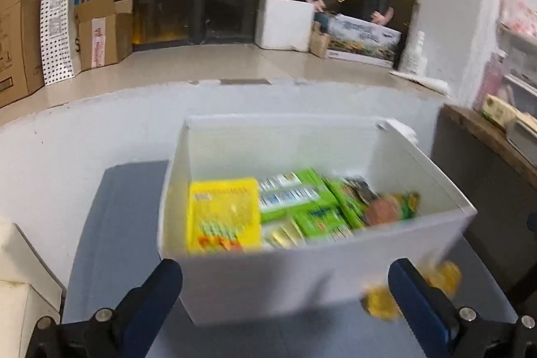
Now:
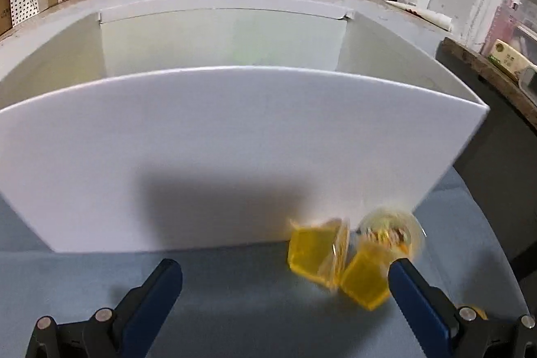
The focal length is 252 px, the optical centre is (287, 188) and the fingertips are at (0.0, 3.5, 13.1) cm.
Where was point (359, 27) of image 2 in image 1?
[389, 137]
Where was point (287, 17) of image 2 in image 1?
[335, 131]
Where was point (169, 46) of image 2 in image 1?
[247, 155]
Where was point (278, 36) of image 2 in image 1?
[330, 145]
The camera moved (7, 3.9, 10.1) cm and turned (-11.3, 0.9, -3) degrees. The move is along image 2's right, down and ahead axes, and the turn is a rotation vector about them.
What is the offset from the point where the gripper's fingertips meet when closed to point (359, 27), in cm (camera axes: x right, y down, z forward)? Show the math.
Match in image 1: (389, 137)
Lens distortion: too large to triangulate
Depth ≈ 22.2 cm
Right of the camera ≈ 7.8 cm
Down from the camera ≈ -17.3 cm
From the fingertips = (right, down, depth) - fingertips = (7.8, -17.3, 22.2) - (0.0, 3.5, 13.1) = (7.8, -20.8, 9.1) cm
Between the fingers? no
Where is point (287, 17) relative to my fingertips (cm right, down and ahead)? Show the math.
Match in image 1: (335, 131)
Lens distortion: too large to triangulate
Depth ≈ 22.2 cm
Right of the camera ≈ 0.0 cm
Down from the camera ≈ -18.0 cm
From the fingertips = (right, down, depth) - fingertips = (0.0, -18.0, 22.2) - (0.0, 3.5, 13.1) = (0.0, -21.5, 9.1) cm
Between the fingers? no
